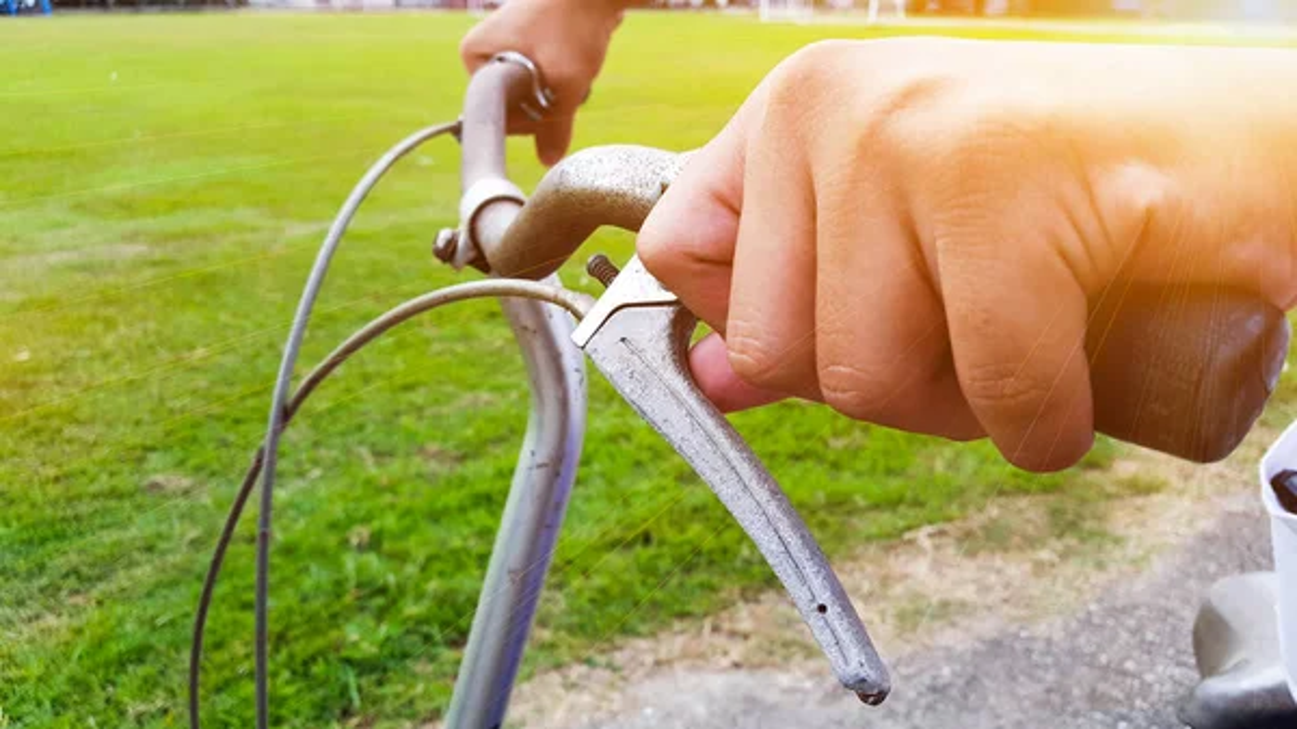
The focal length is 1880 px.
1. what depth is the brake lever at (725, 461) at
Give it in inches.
The brake lever at (725, 461) appears at a camera distance of 16.4 in.
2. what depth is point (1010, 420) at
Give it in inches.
Point (1010, 420) appears at a camera distance of 13.7 in.
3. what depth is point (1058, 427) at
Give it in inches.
Point (1058, 427) appears at a camera distance of 13.7 in.
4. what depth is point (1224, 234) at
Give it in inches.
Point (1224, 234) appears at a camera distance of 12.1 in.
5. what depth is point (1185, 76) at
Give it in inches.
Point (1185, 76) appears at a camera distance of 12.2 in.
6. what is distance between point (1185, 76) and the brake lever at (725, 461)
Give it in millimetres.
A straight line from point (1185, 76) to the brake lever at (725, 461) would be 146 mm long.
